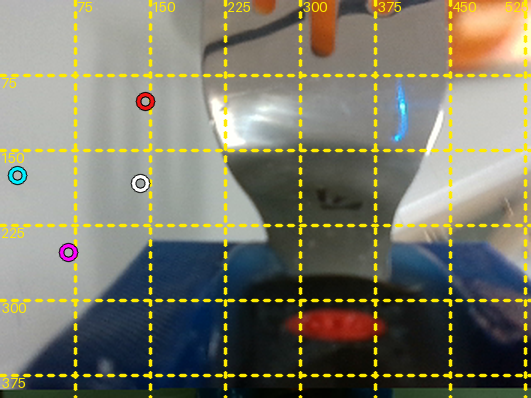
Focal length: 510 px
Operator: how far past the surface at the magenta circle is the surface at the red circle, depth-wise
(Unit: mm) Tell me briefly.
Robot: Close to 31 millimeters.
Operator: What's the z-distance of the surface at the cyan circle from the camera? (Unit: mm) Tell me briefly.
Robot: Looks like 175 millimeters.
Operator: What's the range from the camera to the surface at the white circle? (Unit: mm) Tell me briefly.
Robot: 181 millimeters from the camera.
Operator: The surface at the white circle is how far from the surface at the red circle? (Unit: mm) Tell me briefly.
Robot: 36 millimeters
